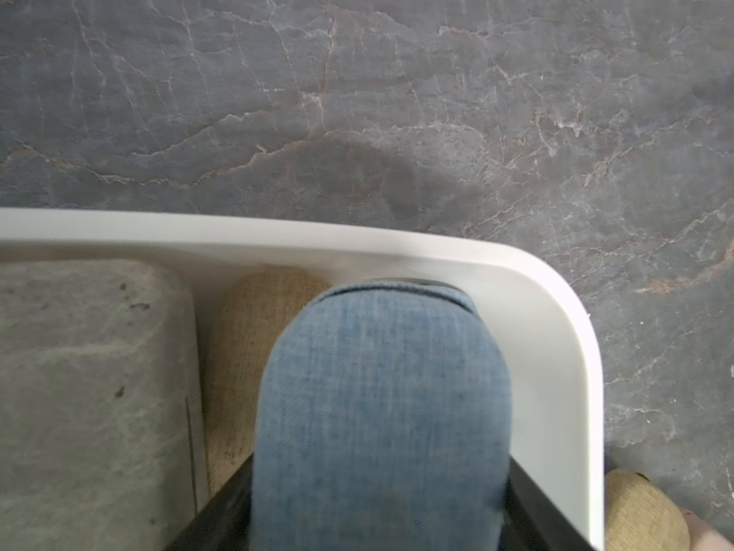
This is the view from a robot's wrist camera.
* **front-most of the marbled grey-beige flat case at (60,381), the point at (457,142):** the marbled grey-beige flat case at (60,381)
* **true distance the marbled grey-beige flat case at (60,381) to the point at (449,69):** 22.2 cm
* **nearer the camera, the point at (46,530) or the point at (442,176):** the point at (46,530)
